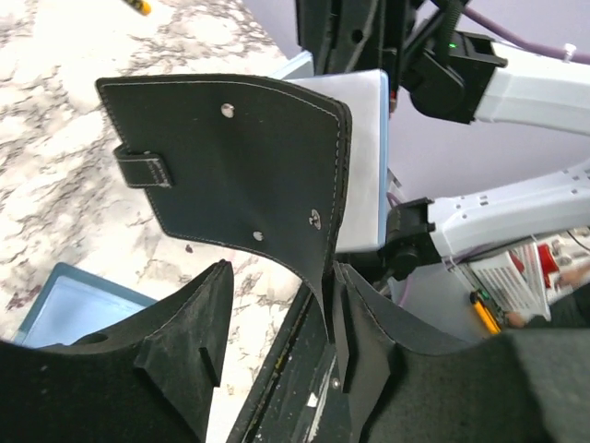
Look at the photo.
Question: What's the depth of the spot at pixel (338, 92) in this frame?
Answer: 5.8 inches.

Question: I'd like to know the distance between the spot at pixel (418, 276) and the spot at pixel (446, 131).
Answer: 11.3 inches.

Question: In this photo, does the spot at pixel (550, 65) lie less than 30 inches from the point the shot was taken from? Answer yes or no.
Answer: Yes.

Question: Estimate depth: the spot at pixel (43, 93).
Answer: 13.0 inches.

